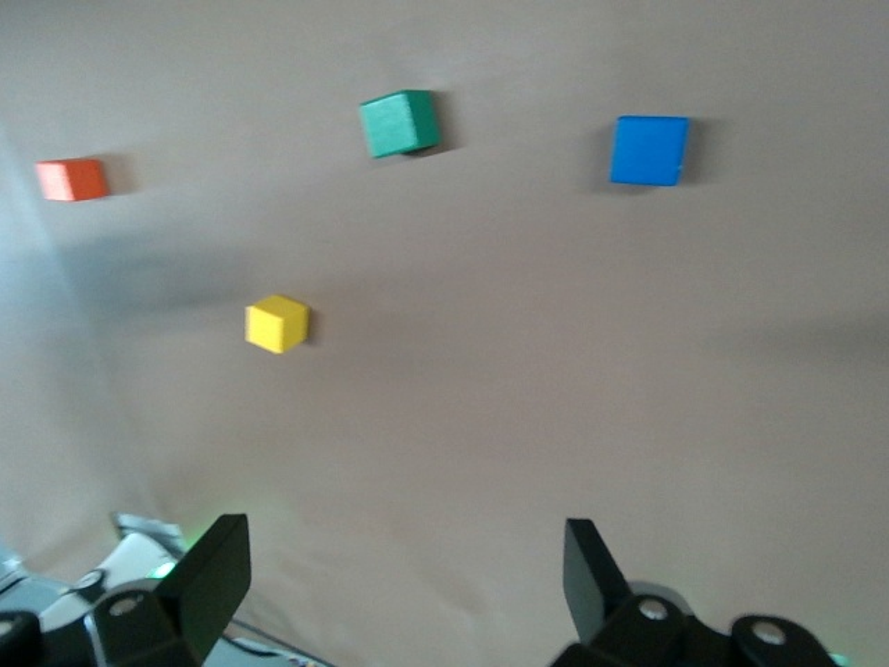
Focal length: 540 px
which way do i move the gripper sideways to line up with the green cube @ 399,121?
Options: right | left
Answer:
left
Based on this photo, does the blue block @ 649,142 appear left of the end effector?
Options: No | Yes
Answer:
No
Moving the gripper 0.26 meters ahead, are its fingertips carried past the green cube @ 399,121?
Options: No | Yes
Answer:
No
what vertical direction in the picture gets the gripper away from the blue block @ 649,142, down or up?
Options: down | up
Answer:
down
